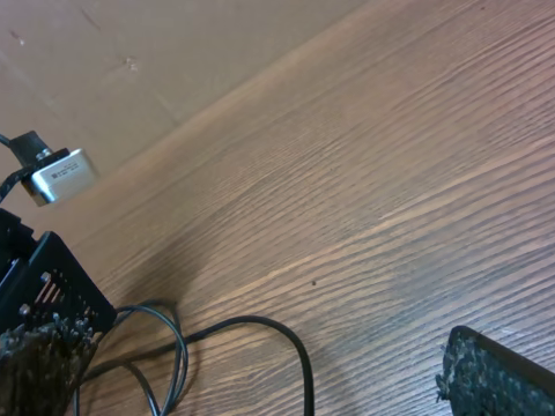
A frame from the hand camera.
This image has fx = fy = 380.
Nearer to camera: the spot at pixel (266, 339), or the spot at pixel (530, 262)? Closer: the spot at pixel (530, 262)
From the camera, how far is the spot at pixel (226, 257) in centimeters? Somewhere near 33.9 centimeters.
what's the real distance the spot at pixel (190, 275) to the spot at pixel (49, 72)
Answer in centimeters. Just about 40.6 centimeters.
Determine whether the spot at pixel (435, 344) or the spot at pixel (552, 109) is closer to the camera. The spot at pixel (435, 344) is in front.
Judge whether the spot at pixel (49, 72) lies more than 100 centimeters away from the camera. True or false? False.
